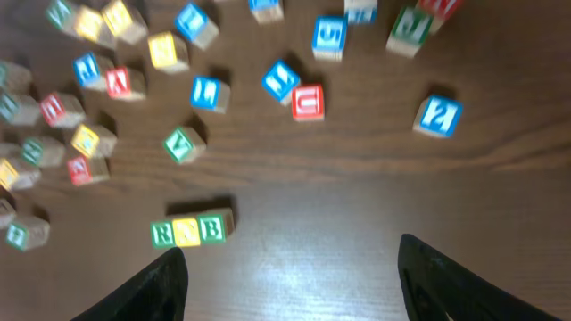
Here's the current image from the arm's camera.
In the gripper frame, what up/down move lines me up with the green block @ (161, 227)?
13.6 centimetres down

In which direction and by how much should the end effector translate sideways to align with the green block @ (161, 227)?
13.8 centimetres to the left

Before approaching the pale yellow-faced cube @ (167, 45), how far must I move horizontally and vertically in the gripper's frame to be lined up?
12.8 centimetres to the left and 5.3 centimetres up

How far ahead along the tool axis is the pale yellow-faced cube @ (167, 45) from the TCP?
26.6 centimetres

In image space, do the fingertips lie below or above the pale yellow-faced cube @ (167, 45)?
below

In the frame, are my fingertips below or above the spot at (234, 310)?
above

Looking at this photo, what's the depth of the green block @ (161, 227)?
32.8 centimetres

